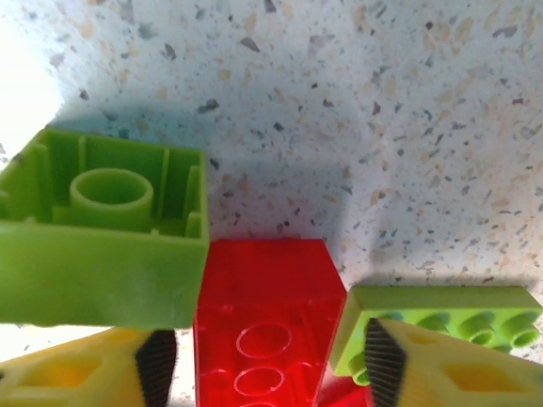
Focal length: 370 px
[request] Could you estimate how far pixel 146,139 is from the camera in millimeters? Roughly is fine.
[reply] About 74 millimeters.
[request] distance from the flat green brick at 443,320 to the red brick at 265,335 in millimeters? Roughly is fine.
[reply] About 61 millimeters.
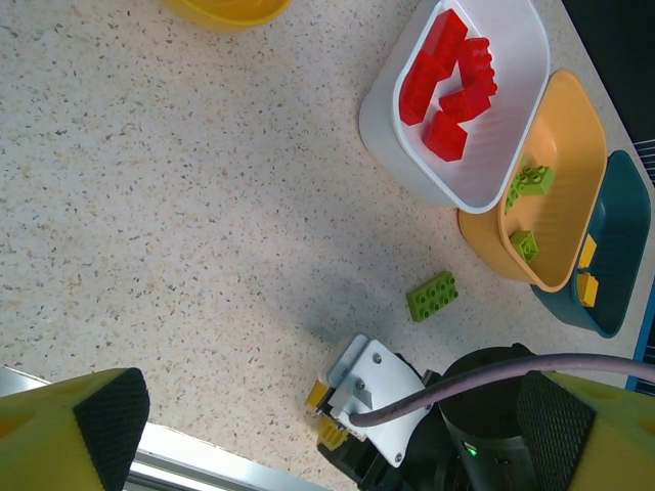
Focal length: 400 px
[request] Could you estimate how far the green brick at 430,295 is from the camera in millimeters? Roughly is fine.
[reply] About 412 millimeters.
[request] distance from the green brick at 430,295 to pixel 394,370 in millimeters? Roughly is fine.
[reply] About 165 millimeters.
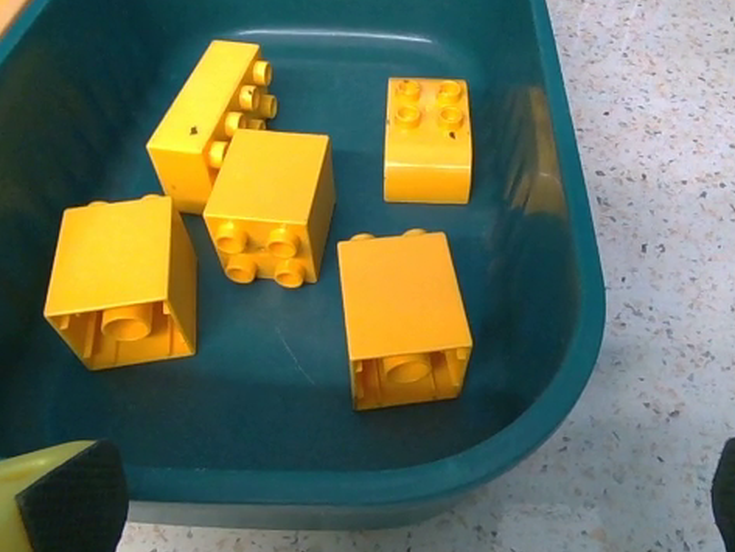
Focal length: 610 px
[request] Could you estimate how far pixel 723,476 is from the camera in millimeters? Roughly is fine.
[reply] About 89 millimeters.
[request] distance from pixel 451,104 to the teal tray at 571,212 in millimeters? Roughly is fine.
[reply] About 103 millimeters.
